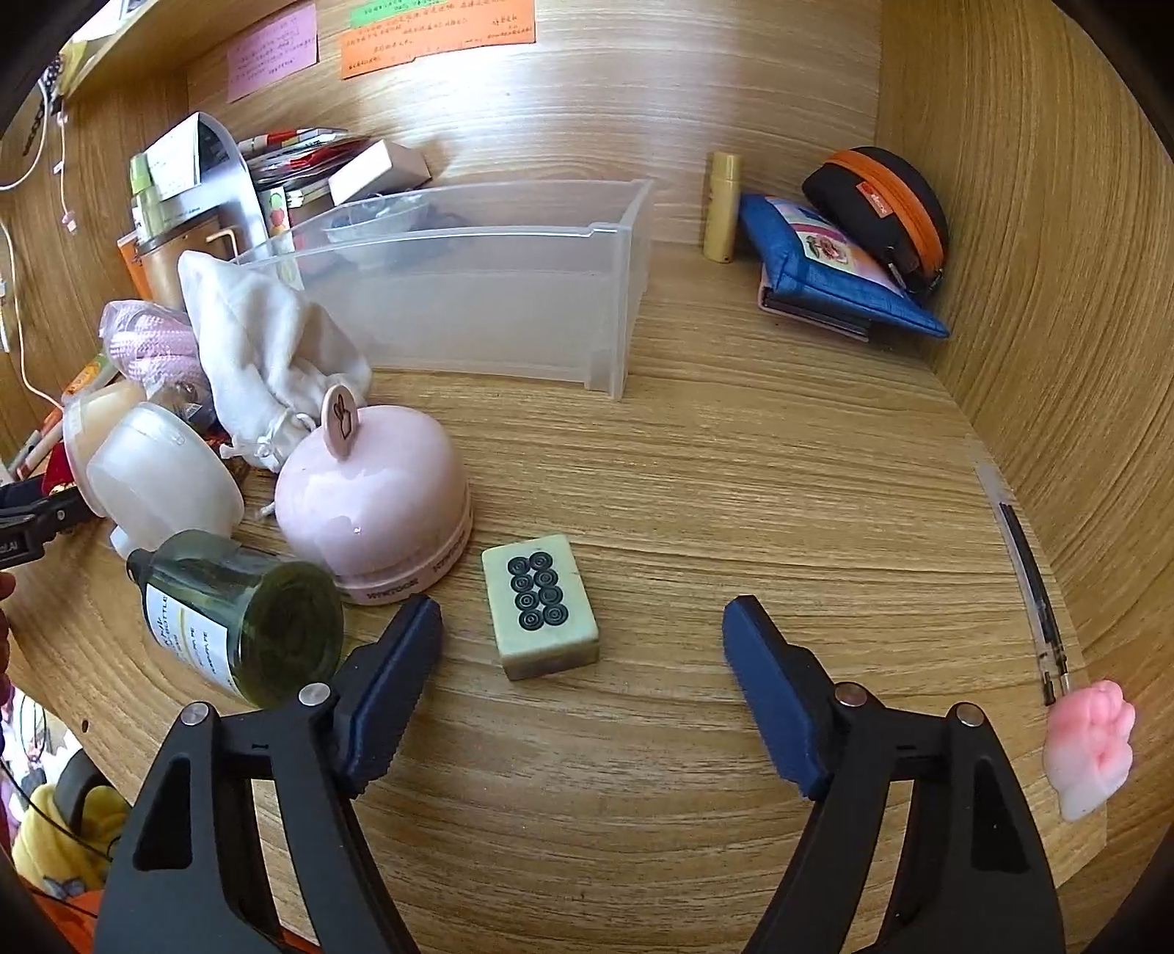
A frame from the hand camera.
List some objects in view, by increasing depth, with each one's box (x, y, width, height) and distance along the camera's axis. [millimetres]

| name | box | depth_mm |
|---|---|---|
| green glass bottle | [127, 530, 216, 177] | 82 |
| pink round container | [274, 386, 198, 219] | 108 |
| white cloth pouch | [178, 251, 193, 222] | 122 |
| clear plastic bin | [237, 181, 416, 217] | 167 |
| blue pouch | [740, 194, 209, 144] | 210 |
| white box | [329, 139, 102, 67] | 294 |
| gold cylindrical bottle | [703, 152, 38, 111] | 310 |

